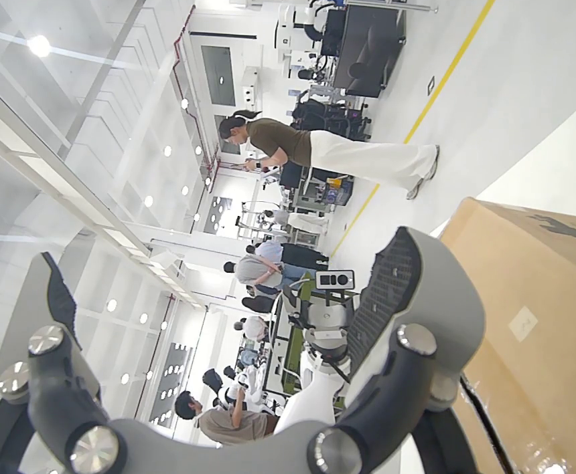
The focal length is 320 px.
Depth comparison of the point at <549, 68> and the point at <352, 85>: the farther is the point at <352, 85>.
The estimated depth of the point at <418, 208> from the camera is two hundred sixty-one centimetres.
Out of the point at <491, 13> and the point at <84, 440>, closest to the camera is the point at <84, 440>.
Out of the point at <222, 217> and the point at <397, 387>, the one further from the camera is the point at <222, 217>.
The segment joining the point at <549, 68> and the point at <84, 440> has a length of one hundred ninety-six centimetres.
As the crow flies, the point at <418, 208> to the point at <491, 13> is one hundred twenty-nine centimetres.
